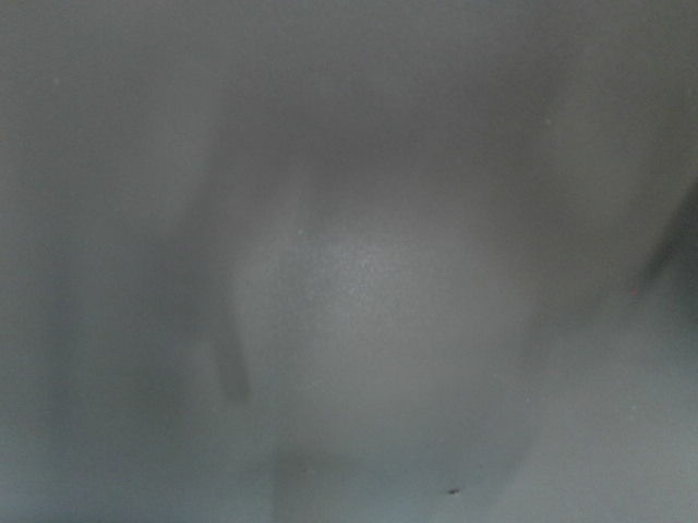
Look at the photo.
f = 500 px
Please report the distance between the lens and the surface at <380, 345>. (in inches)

6.0 inches

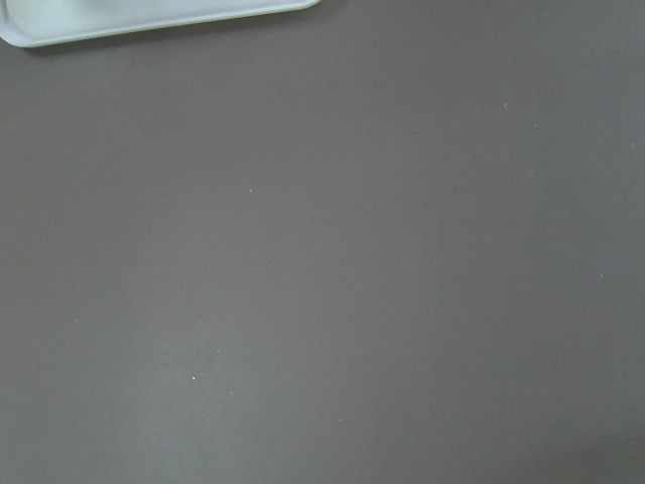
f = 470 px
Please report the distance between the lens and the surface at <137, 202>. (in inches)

16.5 inches

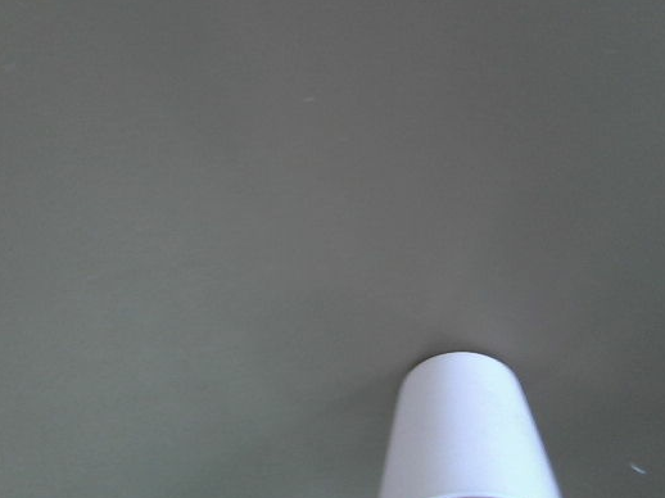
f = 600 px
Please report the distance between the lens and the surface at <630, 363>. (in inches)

10.9 inches

